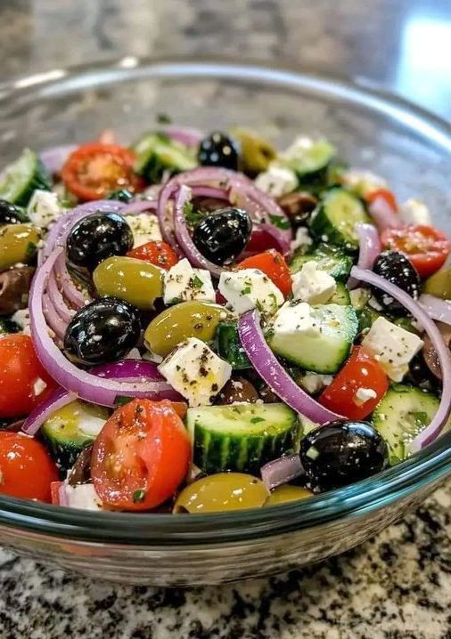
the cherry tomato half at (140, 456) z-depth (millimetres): 283
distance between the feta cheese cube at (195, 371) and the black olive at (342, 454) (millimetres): 47
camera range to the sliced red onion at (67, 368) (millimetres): 308
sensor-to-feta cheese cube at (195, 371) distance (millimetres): 299
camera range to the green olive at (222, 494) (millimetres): 283
